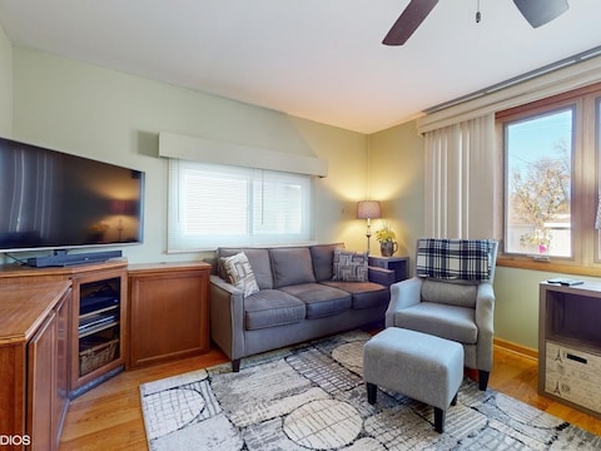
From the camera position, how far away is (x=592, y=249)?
221cm

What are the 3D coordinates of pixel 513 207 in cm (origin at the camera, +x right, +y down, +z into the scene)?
(205, -17, 278)

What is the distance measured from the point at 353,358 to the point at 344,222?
196cm

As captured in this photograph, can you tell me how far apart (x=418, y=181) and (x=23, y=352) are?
11.6ft

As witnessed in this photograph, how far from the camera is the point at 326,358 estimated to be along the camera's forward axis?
2621 mm

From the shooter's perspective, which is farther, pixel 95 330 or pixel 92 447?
pixel 95 330

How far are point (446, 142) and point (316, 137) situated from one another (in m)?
1.55

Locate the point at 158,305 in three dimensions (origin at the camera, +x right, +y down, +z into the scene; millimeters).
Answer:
(-1122, 639, 2608)

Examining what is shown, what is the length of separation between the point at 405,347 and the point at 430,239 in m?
1.34

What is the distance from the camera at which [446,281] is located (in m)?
2.68

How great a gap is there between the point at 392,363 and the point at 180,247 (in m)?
2.22

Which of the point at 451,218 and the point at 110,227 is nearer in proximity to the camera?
the point at 110,227

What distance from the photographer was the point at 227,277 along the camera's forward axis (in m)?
2.87

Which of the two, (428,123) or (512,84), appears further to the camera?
(428,123)

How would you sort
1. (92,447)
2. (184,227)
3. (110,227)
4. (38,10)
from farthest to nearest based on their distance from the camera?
(184,227) → (110,227) → (38,10) → (92,447)

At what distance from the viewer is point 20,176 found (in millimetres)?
1965

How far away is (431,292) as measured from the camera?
2.69 metres

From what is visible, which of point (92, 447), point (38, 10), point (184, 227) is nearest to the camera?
point (92, 447)

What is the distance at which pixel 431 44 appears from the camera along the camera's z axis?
2.12 m

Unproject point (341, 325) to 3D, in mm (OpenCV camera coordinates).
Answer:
(407, 957, 2955)

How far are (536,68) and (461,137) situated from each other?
2.72 feet

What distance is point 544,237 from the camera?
100 inches

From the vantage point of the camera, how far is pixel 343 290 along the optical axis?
3.05 m
